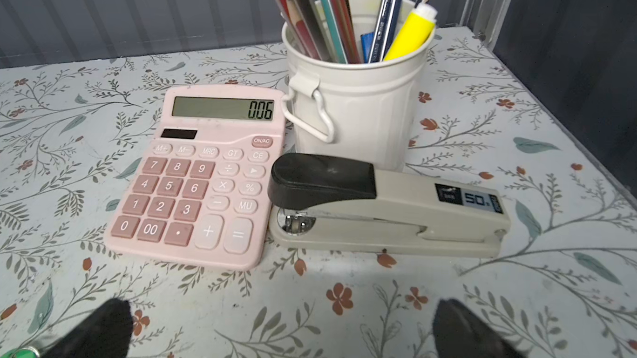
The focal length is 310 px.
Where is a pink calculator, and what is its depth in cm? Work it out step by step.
Location: (192, 210)
Endpoints: (180, 262), (213, 85)
Span in the image = √((213 - 180)² + (262 - 85)²) = 180 px
Physical span ≈ 14.6 cm
Distance = focal length · physical span / span in the image = 310 · 14.6 / 180 = 25.1 cm
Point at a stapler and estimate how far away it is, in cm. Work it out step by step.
Location: (344, 205)
Endpoints: (270, 198), (506, 214)
Span in the image = √((506 - 270)² + (214 - 198)²) = 237 px
Physical span ≈ 14.2 cm
Distance = focal length · physical span / span in the image = 310 · 14.2 / 237 = 18.6 cm
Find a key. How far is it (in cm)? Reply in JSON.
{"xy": [239, 232], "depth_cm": 21.5}
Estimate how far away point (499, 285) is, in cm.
19.0
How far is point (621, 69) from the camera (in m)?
0.266
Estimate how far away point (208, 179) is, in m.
0.246
